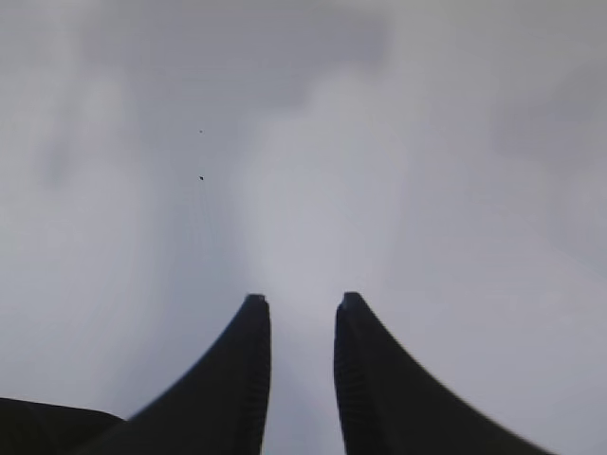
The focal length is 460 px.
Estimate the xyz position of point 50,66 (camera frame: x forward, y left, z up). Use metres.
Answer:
(0.254, 0.137, 0.077)

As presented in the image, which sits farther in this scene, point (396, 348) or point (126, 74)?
point (126, 74)

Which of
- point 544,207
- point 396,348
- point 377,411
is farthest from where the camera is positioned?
point 544,207

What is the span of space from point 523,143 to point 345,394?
0.735ft

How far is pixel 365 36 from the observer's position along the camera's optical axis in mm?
259

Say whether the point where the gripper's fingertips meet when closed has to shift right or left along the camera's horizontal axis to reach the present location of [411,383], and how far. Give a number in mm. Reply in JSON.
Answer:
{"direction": "right", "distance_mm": 19}

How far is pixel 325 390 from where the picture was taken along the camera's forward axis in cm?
30.1

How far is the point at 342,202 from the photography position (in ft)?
0.907

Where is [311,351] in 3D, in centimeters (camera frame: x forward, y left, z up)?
(29.5, -0.4, -8.9)

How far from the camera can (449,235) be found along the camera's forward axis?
11.17 inches

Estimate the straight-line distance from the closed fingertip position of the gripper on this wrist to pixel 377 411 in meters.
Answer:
0.053

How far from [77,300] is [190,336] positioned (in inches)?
2.76

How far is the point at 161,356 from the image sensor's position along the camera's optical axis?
0.291 metres

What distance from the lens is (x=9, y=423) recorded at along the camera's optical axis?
296 millimetres

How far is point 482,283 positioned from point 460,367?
57 millimetres

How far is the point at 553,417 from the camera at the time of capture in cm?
31.3

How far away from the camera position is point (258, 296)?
11.07 inches

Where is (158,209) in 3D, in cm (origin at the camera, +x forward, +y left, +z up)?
(27.2, 8.5, 0.1)

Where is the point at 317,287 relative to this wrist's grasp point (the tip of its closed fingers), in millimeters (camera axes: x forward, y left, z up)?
(166, -9, -23)

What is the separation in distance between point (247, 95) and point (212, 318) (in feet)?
0.448

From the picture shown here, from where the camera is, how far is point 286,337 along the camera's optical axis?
0.960 ft

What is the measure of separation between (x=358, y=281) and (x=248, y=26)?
161 millimetres

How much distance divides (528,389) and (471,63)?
0.693ft

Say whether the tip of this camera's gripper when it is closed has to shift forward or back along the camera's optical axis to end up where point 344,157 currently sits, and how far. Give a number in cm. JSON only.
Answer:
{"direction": "forward", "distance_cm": 15.0}

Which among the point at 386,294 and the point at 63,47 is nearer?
the point at 63,47

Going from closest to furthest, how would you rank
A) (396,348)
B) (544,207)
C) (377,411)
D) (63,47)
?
(377,411) → (396,348) → (63,47) → (544,207)
